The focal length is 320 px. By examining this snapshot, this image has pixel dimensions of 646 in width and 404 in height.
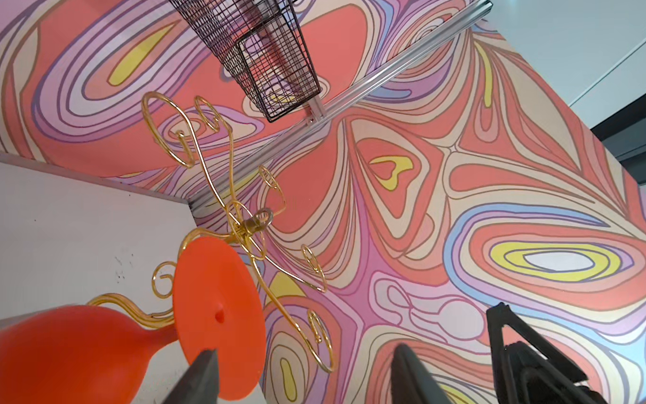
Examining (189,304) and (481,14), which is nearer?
(189,304)

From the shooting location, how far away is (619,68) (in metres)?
2.002

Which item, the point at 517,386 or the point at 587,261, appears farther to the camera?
the point at 587,261

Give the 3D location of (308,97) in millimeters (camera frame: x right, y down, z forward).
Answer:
(-23, -145, 464)

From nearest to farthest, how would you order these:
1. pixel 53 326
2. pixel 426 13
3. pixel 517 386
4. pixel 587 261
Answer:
pixel 53 326
pixel 517 386
pixel 587 261
pixel 426 13

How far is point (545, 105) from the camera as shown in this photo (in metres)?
0.789

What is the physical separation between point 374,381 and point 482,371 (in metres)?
0.235

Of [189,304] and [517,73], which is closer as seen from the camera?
[189,304]

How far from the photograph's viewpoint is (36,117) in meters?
0.446

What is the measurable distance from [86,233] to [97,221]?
40mm

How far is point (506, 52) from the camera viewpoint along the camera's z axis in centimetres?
83.2

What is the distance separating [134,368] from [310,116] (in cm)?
78.1

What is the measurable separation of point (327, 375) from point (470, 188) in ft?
1.807

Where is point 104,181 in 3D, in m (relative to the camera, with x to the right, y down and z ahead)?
(-0.452, -0.040, 0.616)

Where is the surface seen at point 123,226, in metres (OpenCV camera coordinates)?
(-0.399, 0.045, 0.604)

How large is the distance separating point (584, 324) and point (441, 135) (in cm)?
47.6

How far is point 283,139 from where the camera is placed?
2.955 feet

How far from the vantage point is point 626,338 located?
0.699 metres

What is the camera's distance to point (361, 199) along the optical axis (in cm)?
84.7

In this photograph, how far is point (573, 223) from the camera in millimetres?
741

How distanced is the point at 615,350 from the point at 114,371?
89.7 cm

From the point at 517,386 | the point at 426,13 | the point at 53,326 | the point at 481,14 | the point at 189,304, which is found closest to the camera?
the point at 189,304

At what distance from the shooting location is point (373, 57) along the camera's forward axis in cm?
82.0
